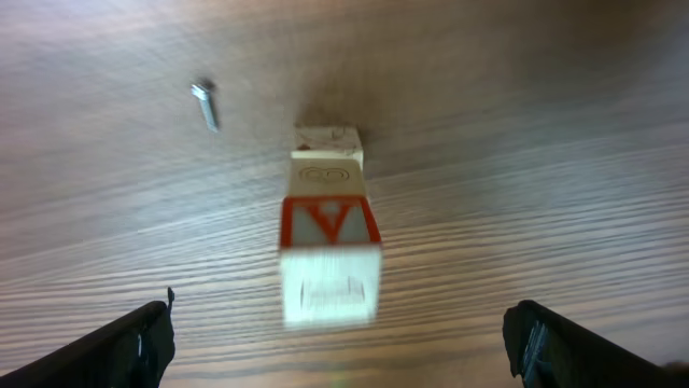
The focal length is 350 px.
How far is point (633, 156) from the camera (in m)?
0.198
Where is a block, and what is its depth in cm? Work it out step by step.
Location: (321, 141)
Edge pixels: (294, 139), (362, 149)
Size in the image = √((362 − 294)² + (149 − 139)²) = 69 px
Physical size ≈ 3.2 cm
Depth = focal length × physical size / size in the image = 350 × 3.2 / 69 = 16.2 cm
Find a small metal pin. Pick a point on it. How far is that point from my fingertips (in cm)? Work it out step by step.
Where the fingertips would meet: at (341, 319), depth ≈ 9.5 cm
Small metal pin: at (199, 87), depth ≈ 15.6 cm
Forward = object depth − fingertip depth = 15.6 − 9.5 = 6.1 cm
Right of the fingertips ≈ -6.4 cm
Down from the fingertips ≈ -8.2 cm
Total distance = √(forward² + right² + down²) = √(6.1² + (-6.4)² + (-8.2)²) = 12.1 cm
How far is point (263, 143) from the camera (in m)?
0.175
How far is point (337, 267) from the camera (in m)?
0.102
